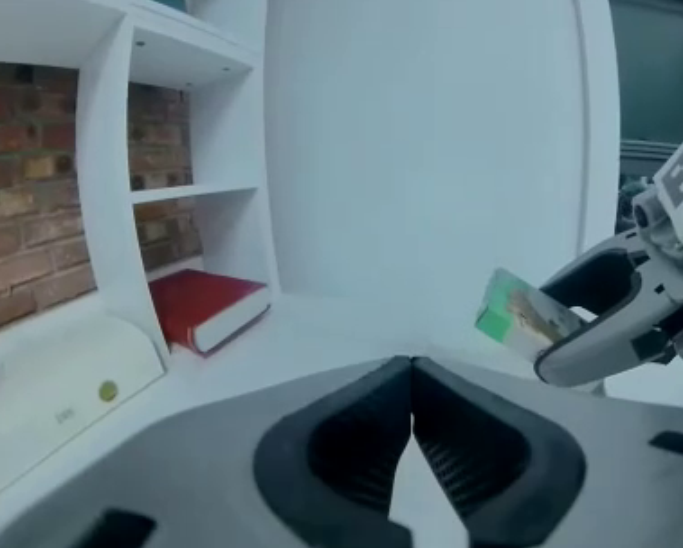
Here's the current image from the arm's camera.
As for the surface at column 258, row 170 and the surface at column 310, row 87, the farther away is the surface at column 310, row 87.
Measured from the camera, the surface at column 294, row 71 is 74.9 centimetres away.
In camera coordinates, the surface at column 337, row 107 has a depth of 72.7 centimetres.
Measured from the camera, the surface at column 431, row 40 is 54.2 centimetres away.
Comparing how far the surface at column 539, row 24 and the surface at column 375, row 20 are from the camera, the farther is the surface at column 375, row 20.
